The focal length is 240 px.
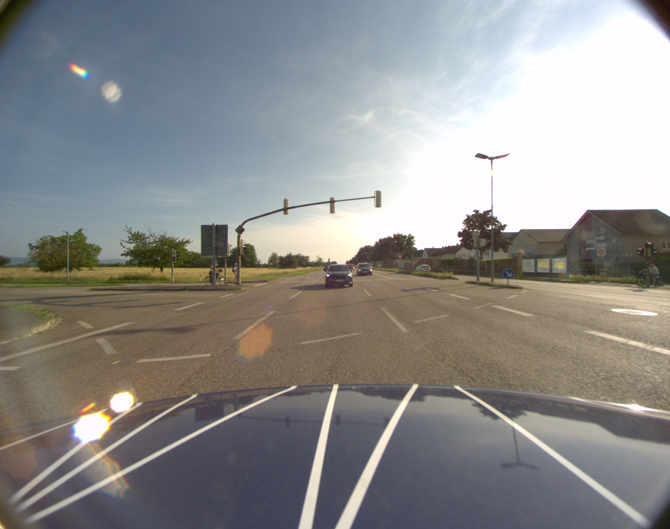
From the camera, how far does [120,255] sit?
34.1m

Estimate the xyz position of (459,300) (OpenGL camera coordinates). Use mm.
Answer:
(5053, -1378, -9673)

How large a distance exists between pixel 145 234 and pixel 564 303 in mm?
50262

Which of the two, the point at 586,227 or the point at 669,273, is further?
the point at 586,227

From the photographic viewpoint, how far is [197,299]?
12292 millimetres

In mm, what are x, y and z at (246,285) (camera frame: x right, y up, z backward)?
(-7400, -1500, -19503)

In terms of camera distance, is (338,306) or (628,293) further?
(628,293)

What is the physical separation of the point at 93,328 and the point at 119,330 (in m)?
0.91

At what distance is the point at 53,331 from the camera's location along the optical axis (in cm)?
644

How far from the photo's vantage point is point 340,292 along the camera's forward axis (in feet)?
45.2

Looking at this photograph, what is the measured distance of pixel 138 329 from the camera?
6525 millimetres

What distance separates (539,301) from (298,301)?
9.86m

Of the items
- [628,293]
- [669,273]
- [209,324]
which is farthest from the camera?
[669,273]

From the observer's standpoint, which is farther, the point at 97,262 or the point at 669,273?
the point at 97,262

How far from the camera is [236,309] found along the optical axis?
912 cm

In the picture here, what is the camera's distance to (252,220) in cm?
1719

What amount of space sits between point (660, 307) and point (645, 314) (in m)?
3.16

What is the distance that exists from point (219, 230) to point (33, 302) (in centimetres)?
956

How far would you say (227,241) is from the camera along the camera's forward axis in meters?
16.7

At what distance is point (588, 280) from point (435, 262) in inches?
1109

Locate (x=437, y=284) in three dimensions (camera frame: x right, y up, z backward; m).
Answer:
(7.22, -1.24, -16.77)

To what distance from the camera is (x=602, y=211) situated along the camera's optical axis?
1543 inches

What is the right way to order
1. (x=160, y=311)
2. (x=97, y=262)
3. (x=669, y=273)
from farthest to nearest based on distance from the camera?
(x=97, y=262)
(x=669, y=273)
(x=160, y=311)
